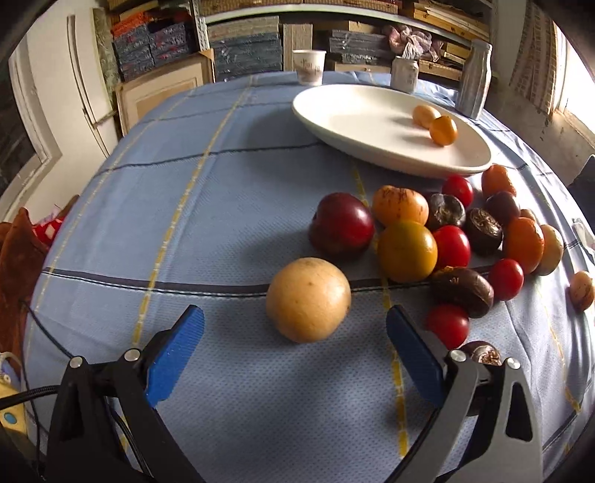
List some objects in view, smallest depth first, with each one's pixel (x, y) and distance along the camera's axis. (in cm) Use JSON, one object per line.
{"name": "dark brown fruit", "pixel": [465, 288], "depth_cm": 9.2}
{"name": "red cherry tomato", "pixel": [450, 323], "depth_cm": 9.2}
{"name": "pale yellow round fruit", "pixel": [307, 300], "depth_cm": 9.8}
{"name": "orange fruit", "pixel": [407, 250], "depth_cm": 11.2}
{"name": "red cherry tomato", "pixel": [453, 246], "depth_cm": 11.8}
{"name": "dark brown fruit", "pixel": [484, 234], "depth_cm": 12.9}
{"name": "orange fruit", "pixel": [391, 204], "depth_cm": 13.5}
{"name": "dark brown fruit", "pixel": [444, 210], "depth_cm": 14.2}
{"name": "red cherry tomato", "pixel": [457, 186], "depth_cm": 15.1}
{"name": "orange fruit", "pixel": [443, 130], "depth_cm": 20.5}
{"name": "pale yellow round fruit", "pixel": [423, 115], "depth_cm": 24.7}
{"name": "white oval plate", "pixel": [374, 125], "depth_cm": 25.4}
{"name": "white paper cup", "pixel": [309, 64], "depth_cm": 36.7}
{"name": "silver can", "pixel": [404, 77], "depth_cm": 37.3}

